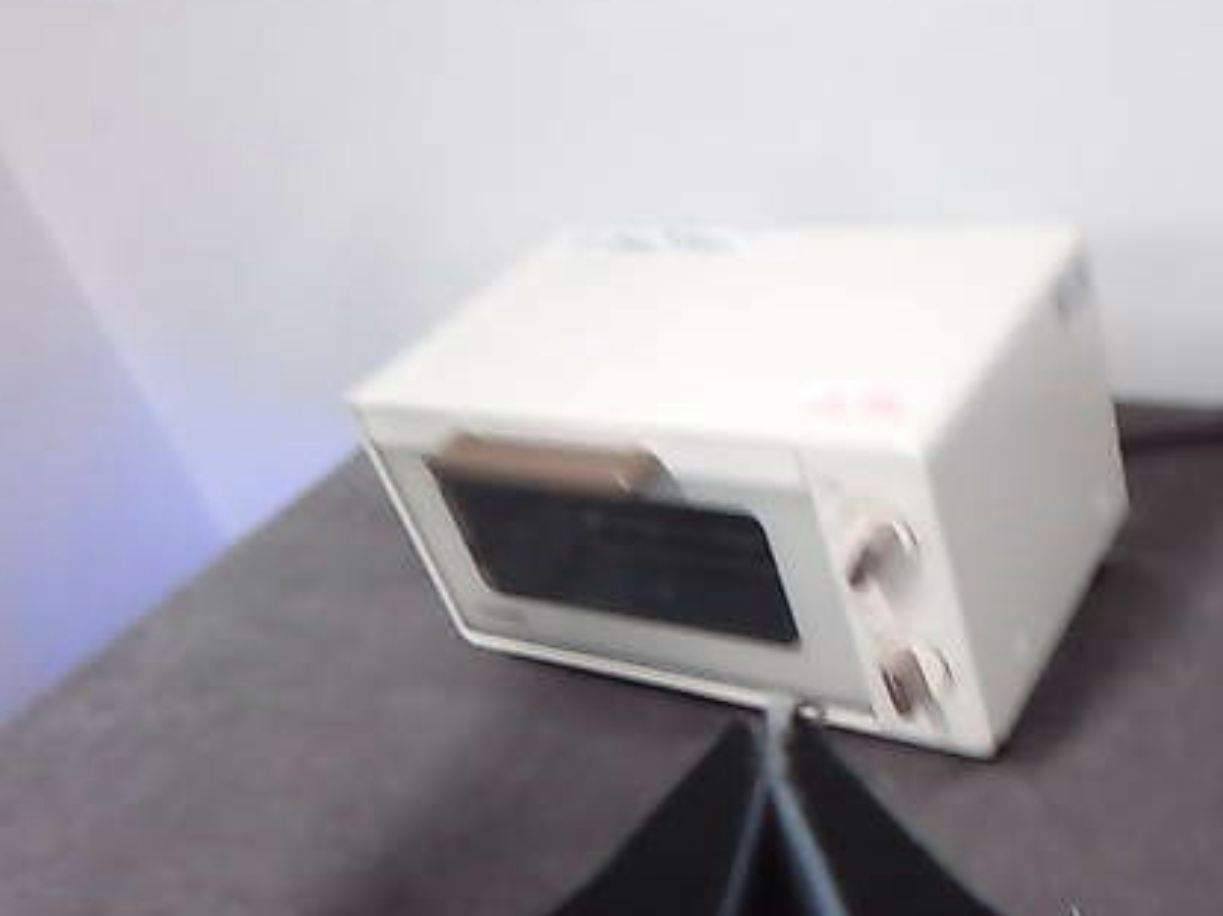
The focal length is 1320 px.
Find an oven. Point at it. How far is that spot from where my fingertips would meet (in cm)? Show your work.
Where the fingertips would meet: pixel (773, 749), depth ≈ 13.4 cm
Oven: pixel (752, 469), depth ≈ 59.5 cm
Ahead = object depth - fingertip depth = 59.5 - 13.4 = 46.1 cm
Right of the fingertips ≈ -1.0 cm
Down from the fingertips ≈ -3.7 cm
Total distance = sqrt(ahead^2 + right^2 + down^2) = sqrt(46.1^2 + (-1.0)^2 + (-3.7)^2) = 46.3 cm
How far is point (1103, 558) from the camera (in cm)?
77.2
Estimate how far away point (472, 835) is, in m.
0.72
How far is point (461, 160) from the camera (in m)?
1.05
